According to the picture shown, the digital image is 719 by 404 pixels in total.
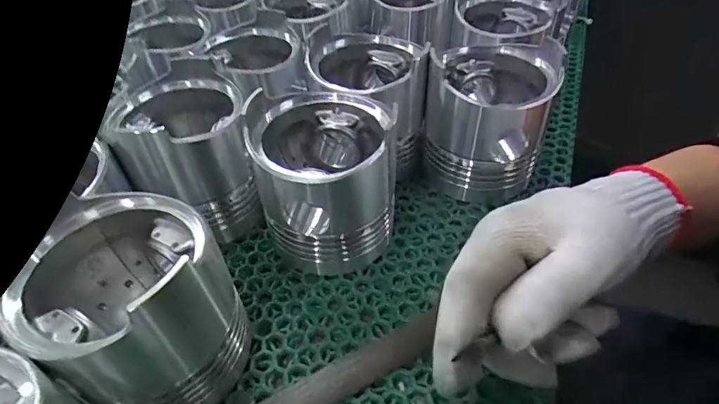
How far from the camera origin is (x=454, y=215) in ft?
1.017

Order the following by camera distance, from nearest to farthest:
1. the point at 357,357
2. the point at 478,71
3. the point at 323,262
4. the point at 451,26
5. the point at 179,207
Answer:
the point at 179,207, the point at 357,357, the point at 323,262, the point at 478,71, the point at 451,26

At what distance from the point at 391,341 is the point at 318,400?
0.163ft

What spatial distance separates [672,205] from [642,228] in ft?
0.112

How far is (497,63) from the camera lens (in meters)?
0.315

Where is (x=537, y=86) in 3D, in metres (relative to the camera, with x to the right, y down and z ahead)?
(0.123, -0.080, 0.298)

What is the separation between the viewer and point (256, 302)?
26.2 cm

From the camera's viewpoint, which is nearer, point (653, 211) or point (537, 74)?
point (653, 211)

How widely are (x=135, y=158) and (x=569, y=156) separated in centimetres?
31.2

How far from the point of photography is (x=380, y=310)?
259mm

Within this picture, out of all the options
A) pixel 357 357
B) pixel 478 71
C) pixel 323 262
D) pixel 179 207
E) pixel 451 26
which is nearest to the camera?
pixel 179 207

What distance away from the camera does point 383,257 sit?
11.23 inches

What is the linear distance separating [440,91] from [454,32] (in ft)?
0.373

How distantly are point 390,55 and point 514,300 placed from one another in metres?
0.212

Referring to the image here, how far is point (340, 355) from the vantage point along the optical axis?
23.9cm

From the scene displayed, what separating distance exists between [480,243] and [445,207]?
0.123m

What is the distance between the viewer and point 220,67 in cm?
28.7

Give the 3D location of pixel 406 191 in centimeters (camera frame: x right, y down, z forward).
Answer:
(3.5, -0.8, 32.8)

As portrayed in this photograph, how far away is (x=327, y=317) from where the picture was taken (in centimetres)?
25.5

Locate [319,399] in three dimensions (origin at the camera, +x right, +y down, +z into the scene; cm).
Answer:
(-2.0, 9.8, 21.6)

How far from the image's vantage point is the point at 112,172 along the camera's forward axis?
239mm

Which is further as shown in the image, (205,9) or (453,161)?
(205,9)
